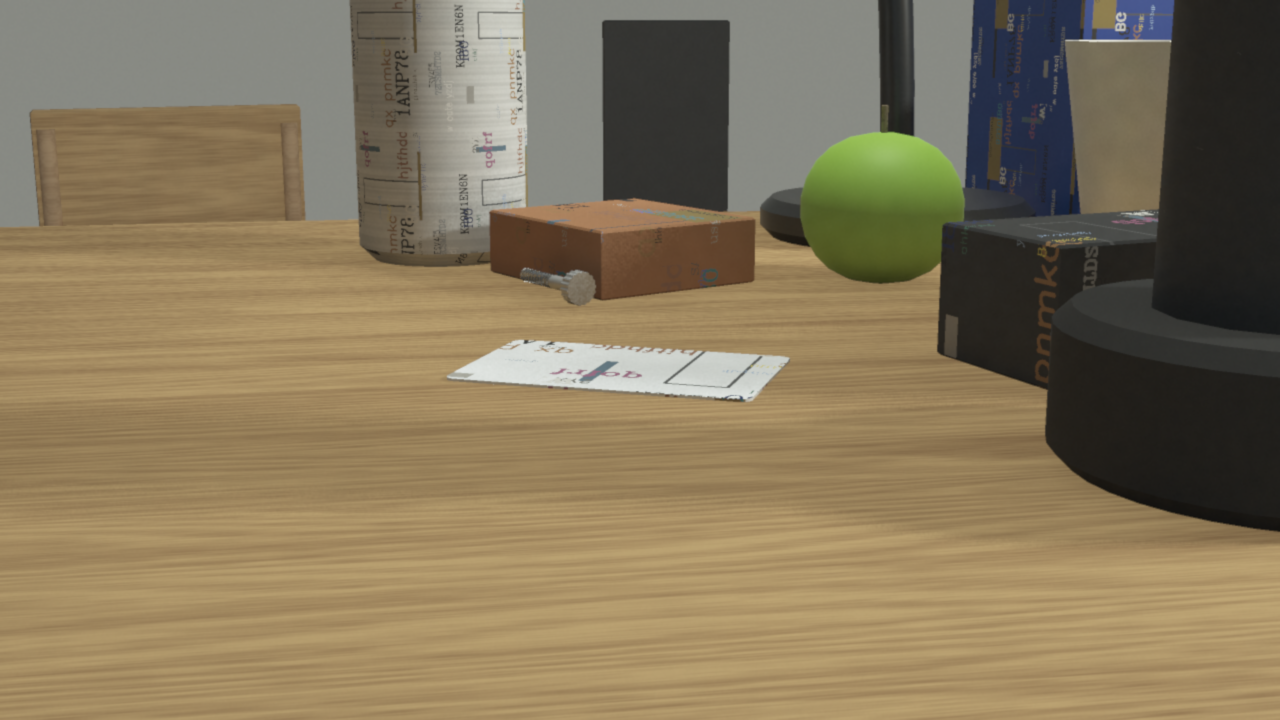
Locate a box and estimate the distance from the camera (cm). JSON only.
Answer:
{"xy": [626, 245], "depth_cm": 53.2}

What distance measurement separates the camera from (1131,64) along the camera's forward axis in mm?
600

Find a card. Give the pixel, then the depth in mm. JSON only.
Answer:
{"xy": [625, 370], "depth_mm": 420}

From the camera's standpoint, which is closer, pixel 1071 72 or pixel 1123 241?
pixel 1123 241

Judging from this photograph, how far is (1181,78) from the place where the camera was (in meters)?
0.309

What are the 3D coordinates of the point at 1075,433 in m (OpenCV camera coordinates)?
(0.091, 0.015, 0.315)

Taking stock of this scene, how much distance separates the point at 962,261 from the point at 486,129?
0.236 meters

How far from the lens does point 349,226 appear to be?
731mm

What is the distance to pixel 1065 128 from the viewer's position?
69.4 centimetres

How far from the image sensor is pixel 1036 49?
712 millimetres

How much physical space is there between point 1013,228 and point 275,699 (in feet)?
0.894

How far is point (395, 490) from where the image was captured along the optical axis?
314mm

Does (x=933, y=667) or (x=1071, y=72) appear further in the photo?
(x=1071, y=72)

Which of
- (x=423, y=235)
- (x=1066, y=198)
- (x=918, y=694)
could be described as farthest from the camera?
(x=1066, y=198)

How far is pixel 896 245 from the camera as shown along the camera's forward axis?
1.768 ft

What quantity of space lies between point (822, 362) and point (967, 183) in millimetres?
379

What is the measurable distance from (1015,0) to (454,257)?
314 mm

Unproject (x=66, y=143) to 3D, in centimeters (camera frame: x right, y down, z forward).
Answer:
(-90.3, -34.1, 236.9)

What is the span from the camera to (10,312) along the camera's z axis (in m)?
0.511
